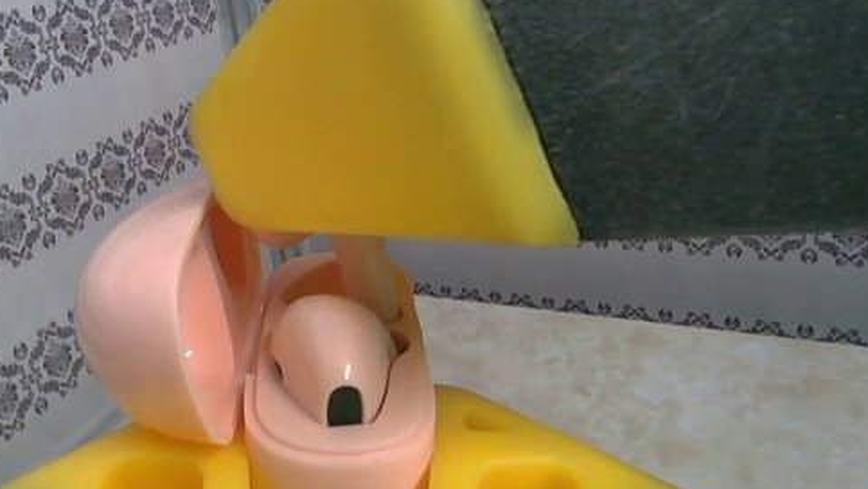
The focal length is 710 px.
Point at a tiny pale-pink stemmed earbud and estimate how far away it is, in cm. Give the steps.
Position in the image: (333, 351)
Endpoints: (313, 418), (347, 299)
Size in pixels = √((347 − 313)² + (418 − 299)²) = 124 px
True size ≈ 1.3 cm
Depth = focal length × true size ÷ size in pixels = 710 × 1.3 ÷ 124 = 7.4 cm
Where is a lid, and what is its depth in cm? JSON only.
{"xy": [169, 308], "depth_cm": 6.6}
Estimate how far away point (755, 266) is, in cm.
65.4
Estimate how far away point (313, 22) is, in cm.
6.2
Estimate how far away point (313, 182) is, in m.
0.068
